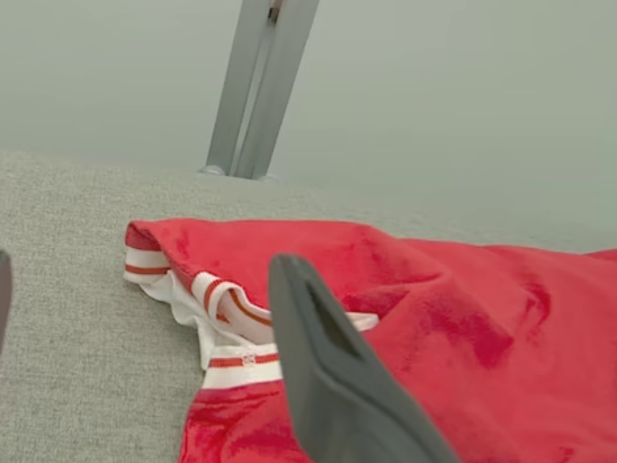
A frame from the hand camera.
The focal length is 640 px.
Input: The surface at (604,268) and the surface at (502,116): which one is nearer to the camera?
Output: the surface at (604,268)
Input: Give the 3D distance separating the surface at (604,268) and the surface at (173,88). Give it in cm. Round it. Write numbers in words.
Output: forty-seven centimetres
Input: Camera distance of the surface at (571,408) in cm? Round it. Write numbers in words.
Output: thirty-two centimetres
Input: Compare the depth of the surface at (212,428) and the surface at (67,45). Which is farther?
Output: the surface at (67,45)
